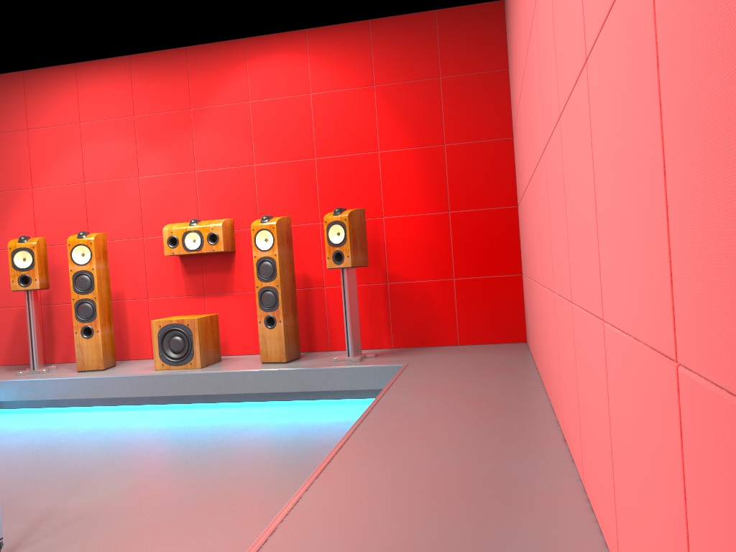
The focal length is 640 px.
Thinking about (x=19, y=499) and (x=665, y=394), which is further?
(x=19, y=499)

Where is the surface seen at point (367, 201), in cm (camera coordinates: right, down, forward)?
(0, -57, 486)

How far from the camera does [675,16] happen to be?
65 cm

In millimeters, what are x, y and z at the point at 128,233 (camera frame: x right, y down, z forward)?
(-1978, -347, 5259)

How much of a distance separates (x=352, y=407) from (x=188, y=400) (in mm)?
1279

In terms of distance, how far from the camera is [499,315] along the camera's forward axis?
15.4 feet

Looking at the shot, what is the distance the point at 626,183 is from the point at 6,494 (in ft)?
9.60

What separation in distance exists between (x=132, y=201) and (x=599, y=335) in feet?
15.4

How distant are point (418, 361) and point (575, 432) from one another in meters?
2.29

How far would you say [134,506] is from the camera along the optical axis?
2538mm

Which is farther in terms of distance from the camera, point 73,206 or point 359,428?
point 73,206

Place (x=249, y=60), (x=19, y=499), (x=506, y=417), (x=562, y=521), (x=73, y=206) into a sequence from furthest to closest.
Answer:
(x=73, y=206) > (x=249, y=60) > (x=19, y=499) > (x=506, y=417) > (x=562, y=521)

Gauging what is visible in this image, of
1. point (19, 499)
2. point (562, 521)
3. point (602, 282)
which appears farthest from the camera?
point (19, 499)

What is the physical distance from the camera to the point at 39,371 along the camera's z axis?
191 inches

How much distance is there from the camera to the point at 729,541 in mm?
595

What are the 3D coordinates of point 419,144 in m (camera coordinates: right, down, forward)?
(0.38, -0.99, 4.77)

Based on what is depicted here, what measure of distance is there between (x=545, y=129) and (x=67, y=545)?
7.09ft

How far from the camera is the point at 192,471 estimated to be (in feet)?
9.67

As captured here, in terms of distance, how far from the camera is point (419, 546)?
4.71ft

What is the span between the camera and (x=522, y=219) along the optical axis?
13.7 feet

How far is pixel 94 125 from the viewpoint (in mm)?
5290

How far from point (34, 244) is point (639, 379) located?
4898 millimetres

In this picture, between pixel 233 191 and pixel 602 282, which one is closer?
pixel 602 282
